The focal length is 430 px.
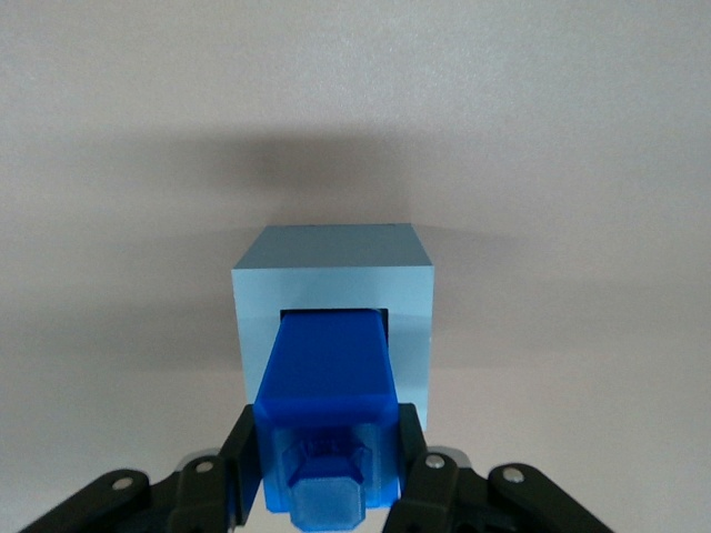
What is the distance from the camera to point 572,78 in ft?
0.789

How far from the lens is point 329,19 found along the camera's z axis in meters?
0.228

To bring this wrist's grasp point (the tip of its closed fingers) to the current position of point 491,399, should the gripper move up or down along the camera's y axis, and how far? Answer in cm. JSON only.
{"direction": "down", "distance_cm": 4.2}

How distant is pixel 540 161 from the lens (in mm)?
255

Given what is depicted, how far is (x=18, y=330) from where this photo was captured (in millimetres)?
282

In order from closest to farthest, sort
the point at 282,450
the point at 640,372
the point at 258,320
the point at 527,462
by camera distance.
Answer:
the point at 282,450
the point at 258,320
the point at 640,372
the point at 527,462

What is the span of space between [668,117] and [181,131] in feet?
0.930

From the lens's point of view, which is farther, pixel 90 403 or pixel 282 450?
pixel 90 403

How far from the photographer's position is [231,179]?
25.4cm

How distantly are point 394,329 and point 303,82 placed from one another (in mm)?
145

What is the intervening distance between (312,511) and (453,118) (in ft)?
0.691

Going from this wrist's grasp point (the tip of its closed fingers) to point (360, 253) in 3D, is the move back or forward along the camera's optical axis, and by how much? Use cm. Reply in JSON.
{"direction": "forward", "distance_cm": 5.4}

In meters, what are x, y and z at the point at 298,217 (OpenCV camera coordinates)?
(-0.038, -0.031, 0.262)

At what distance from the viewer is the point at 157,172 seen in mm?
252

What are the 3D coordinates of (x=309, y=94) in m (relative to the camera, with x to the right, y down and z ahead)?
(-0.029, -0.097, 0.240)

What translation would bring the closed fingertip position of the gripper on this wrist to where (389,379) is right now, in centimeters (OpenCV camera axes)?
(1.9, -1.6, -1.3)

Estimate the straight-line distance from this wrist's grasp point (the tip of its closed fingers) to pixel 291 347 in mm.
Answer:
30

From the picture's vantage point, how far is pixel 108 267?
269 millimetres

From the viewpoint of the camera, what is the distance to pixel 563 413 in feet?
1.030

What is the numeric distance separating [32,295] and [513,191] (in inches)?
12.31

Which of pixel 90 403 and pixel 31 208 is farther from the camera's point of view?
pixel 90 403

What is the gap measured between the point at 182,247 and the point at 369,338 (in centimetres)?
15.5

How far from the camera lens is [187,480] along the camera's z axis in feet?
0.330

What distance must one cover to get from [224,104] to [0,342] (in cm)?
22.2

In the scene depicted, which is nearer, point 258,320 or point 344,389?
point 344,389

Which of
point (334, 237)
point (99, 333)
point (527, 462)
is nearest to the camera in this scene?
point (334, 237)

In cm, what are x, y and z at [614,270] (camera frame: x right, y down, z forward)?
(16.7, 0.2, 27.9)
